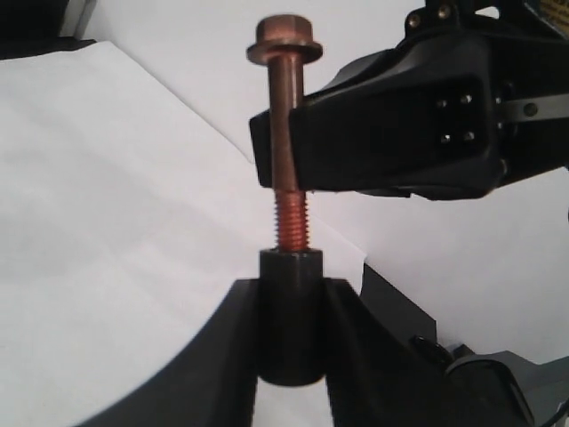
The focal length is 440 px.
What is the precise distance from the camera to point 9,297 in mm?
377

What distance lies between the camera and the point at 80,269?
1.433 feet

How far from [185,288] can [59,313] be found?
0.137 metres

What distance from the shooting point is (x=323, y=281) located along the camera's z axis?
11.1 cm

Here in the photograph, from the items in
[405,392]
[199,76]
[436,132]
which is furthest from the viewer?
[199,76]

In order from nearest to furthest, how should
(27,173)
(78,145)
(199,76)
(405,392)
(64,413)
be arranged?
(405,392) < (64,413) < (27,173) < (78,145) < (199,76)

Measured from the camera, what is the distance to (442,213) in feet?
2.328

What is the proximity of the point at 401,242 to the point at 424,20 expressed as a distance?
64.1 cm

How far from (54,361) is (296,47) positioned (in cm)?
36.1

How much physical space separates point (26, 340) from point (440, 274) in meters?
0.616

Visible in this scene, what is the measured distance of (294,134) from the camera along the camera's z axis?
118 mm

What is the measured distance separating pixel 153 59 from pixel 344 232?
453mm

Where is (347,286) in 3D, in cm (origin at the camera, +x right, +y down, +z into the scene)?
(1.6, 2.3, 11.0)

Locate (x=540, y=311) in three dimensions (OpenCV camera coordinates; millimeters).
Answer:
(413, 189, 716)

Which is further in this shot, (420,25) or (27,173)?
(27,173)

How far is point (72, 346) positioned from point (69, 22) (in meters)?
0.578

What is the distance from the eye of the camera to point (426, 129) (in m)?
0.129

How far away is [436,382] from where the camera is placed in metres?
0.070

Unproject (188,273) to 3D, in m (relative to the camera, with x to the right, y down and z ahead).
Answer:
(-0.114, 0.093, 0.517)

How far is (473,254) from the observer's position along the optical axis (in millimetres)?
718

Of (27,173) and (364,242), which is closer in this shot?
(27,173)

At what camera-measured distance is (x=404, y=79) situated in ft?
0.418

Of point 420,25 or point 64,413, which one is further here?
point 64,413
